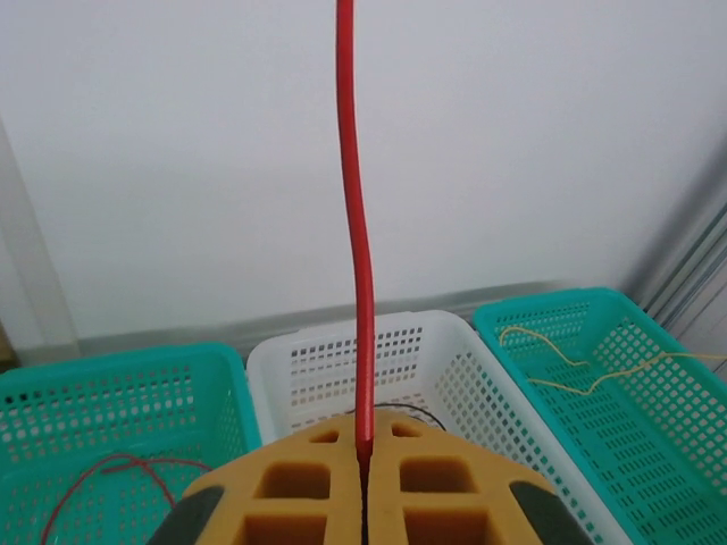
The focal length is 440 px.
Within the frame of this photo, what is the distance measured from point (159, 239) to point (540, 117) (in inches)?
18.20

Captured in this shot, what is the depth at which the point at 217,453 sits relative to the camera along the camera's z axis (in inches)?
17.96

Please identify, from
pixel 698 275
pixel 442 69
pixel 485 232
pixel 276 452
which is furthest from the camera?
pixel 698 275

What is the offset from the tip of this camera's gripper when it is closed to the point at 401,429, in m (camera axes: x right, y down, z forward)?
(0.007, -0.004, -0.011)

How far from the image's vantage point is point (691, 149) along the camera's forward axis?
66.3 cm

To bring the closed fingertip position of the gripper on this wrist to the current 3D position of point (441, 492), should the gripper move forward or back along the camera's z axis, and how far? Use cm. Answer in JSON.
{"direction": "back", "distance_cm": 2.1}

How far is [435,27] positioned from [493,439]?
1.403 ft

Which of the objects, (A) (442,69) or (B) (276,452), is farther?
(A) (442,69)

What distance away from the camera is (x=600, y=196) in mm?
666

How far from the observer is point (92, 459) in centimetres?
43.8

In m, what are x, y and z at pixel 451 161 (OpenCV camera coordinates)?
(0.111, -0.130, 0.532)

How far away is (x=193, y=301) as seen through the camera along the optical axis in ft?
1.788

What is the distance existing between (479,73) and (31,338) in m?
0.577

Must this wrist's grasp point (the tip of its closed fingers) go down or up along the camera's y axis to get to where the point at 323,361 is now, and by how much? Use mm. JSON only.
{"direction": "down", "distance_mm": 70}

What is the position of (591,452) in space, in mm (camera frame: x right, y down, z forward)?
(287, 226, 541)

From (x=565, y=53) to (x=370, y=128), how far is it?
0.234 meters

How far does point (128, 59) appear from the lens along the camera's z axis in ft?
1.178

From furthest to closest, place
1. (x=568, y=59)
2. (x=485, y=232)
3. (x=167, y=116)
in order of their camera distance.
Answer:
(x=485, y=232)
(x=568, y=59)
(x=167, y=116)

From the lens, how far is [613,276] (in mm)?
832

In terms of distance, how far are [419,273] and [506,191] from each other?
0.163 m

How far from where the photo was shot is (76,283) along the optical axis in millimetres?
476

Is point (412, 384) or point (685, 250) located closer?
point (412, 384)

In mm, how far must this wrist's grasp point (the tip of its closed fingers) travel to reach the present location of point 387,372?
467

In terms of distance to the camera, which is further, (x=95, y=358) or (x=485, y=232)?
(x=485, y=232)

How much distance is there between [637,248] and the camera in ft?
2.602

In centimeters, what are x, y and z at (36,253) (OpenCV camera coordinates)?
(-32.2, -1.6, 43.8)

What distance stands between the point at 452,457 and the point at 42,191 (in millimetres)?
464
